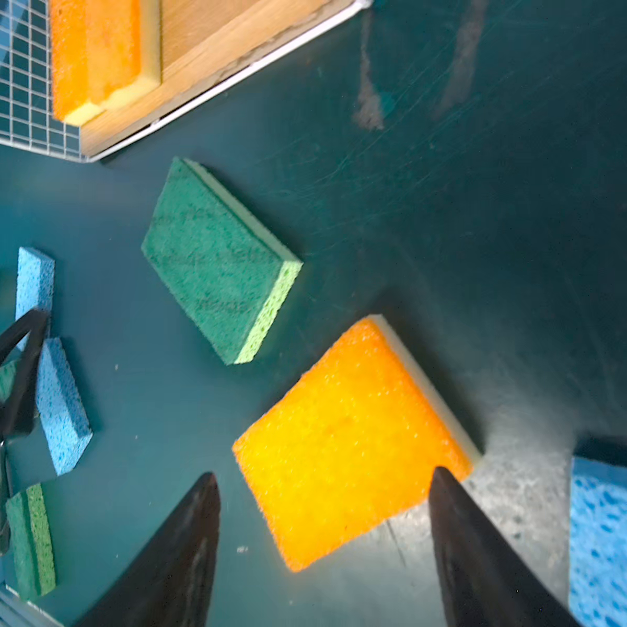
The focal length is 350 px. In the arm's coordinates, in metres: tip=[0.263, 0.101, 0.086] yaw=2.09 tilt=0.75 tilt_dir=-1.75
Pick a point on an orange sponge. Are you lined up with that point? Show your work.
Orange sponge: pixel (349, 434)
Going straight down, the gripper lands at: (403, 427)
Offset right in the picture ≈ -0.025 m
Offset up in the picture ≈ -0.009 m
Picture right, in the arm's axes = (cos(yaw), sin(yaw)) = (cos(2.09), sin(2.09)) = (-0.496, 0.868)
Picture up, in the arm's axes = (-sin(yaw), cos(yaw)) = (-0.868, -0.496)
Move = offset right × picture right + offset up × picture up = -0.025 × (-0.496, 0.868) + (-0.009) × (-0.868, -0.496) = (0.020, -0.017) m
New position = tip + move = (0.263, 0.101) + (0.020, -0.017) = (0.283, 0.084) m
Length of the move = √(0.020² + (-0.017)²) = 0.026 m
Lined up (within 0.02 m)? 0.026 ≥ 0.02, so no
